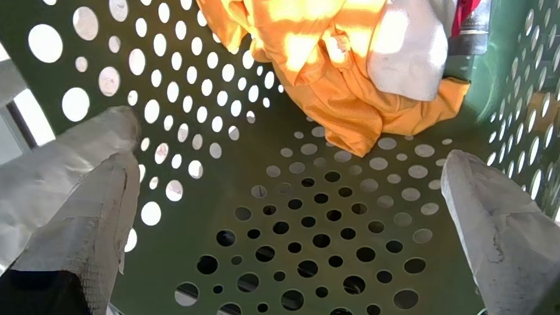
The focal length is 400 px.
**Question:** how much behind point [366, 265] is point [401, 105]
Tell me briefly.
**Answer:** 103 mm more distance.

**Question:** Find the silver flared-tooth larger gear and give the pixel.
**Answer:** I can't find the silver flared-tooth larger gear in this picture.

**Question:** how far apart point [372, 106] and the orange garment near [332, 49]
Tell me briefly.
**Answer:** My estimate is 68 mm.

